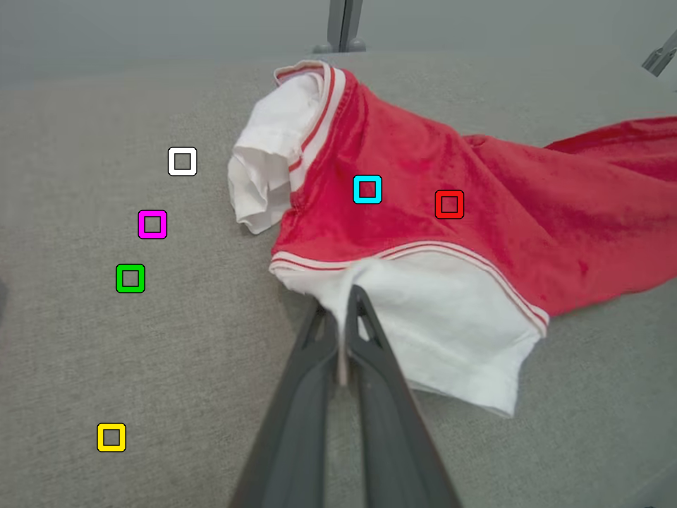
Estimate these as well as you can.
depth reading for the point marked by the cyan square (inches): 8.1
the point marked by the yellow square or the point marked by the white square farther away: point marked by the white square
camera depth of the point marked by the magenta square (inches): 9.3
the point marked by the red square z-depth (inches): 8.6
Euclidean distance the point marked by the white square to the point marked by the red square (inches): 7.9
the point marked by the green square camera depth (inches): 8.4
